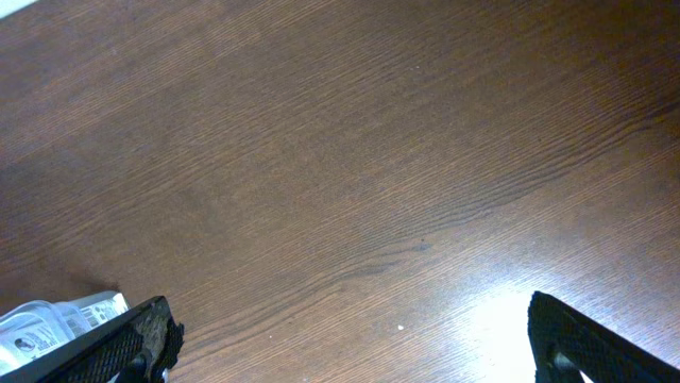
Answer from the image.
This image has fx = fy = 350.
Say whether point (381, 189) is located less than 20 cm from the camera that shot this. No.
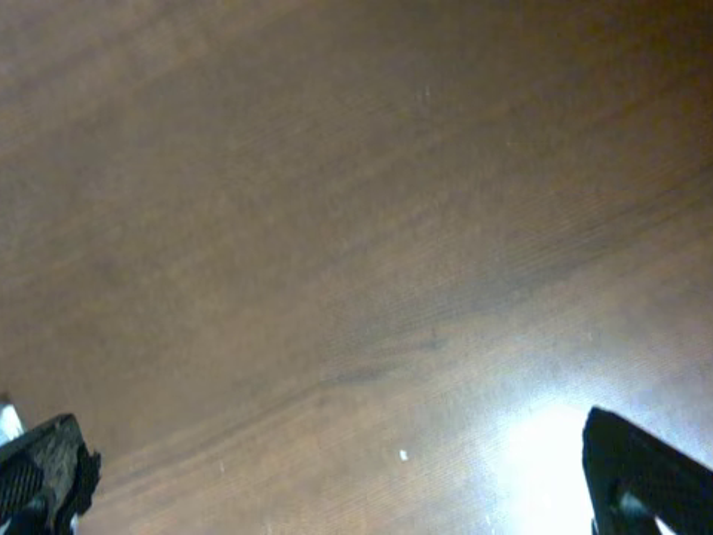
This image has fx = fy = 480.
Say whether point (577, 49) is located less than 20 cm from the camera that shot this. No.
